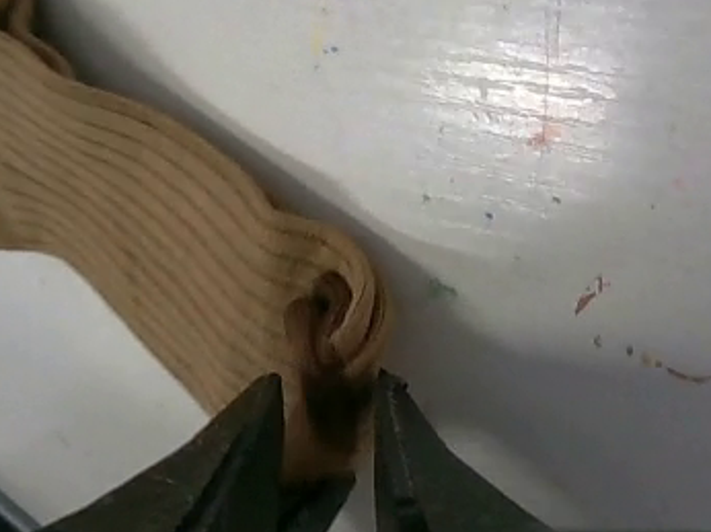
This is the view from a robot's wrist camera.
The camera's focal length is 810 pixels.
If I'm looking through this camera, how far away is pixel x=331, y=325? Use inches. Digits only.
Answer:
6.3
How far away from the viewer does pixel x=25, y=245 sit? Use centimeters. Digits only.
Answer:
24.1
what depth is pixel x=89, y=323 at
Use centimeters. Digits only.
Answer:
26.0
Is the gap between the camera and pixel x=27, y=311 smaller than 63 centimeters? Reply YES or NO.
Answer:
YES
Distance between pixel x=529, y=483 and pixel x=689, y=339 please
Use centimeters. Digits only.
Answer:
5.0
